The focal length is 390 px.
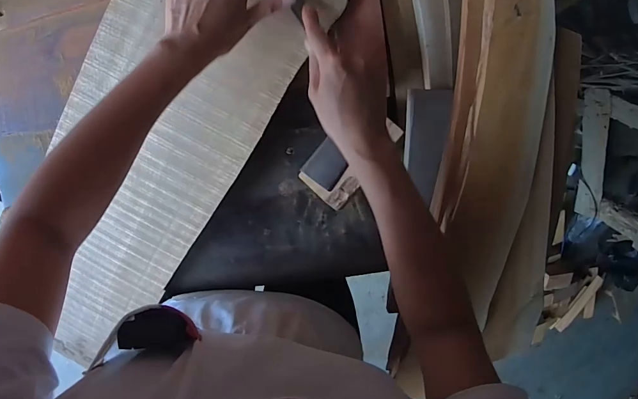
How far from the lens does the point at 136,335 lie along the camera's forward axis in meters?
0.23

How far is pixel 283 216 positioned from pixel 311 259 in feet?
0.26

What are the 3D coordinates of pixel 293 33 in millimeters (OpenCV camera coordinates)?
(-24, -182, 408)

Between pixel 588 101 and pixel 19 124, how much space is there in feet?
5.56

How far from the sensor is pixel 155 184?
18.27 inches

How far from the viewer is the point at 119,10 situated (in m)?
0.37

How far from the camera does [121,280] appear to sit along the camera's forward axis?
20.73 inches

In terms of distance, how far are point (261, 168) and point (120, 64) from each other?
0.23 m

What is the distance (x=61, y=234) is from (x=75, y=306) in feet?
1.24

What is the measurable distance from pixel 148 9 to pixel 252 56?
13.4 centimetres

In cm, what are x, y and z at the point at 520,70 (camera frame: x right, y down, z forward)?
(23.2, -13.0, 38.2)

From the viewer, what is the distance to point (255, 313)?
43.9 centimetres

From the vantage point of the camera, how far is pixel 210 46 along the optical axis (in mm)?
337

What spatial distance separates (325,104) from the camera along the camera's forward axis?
0.37m

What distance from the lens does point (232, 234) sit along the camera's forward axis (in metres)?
0.54

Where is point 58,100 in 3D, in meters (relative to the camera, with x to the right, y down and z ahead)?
(-0.358, -0.131, 0.445)

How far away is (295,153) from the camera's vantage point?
52.3 cm
